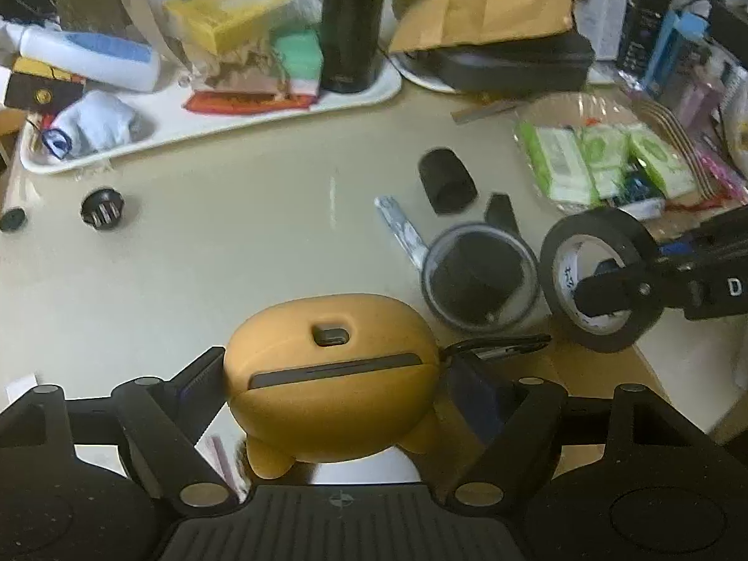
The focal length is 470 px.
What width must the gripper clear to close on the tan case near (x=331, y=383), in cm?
6.5 cm

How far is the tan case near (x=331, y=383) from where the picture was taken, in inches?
5.0 in

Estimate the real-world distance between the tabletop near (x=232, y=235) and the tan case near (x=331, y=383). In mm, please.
270 mm

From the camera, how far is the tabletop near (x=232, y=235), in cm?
37.7 cm

